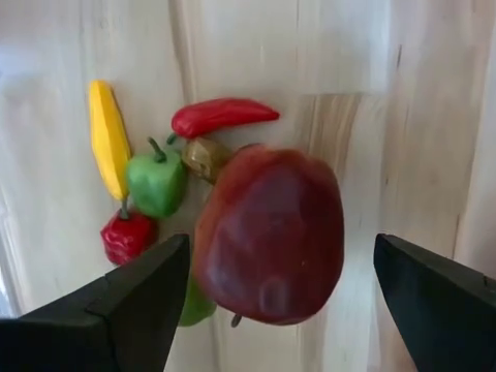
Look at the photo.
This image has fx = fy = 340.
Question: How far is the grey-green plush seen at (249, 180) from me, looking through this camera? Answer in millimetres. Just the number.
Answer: not in frame

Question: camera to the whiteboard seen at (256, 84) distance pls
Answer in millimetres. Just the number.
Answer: not in the image

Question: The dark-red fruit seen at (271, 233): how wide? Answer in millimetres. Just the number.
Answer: 62

